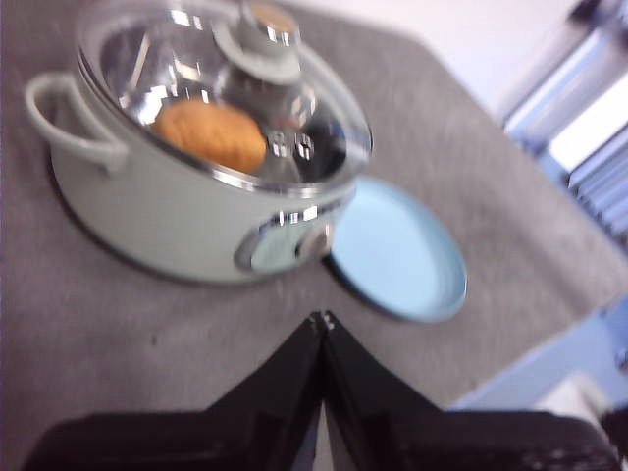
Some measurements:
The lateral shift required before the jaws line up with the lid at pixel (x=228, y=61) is 70mm to the left.
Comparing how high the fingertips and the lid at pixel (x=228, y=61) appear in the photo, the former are lower.
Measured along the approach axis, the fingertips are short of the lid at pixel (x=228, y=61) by 248mm.
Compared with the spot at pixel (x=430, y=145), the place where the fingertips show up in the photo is lower.
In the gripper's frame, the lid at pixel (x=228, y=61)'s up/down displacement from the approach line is 77mm up.
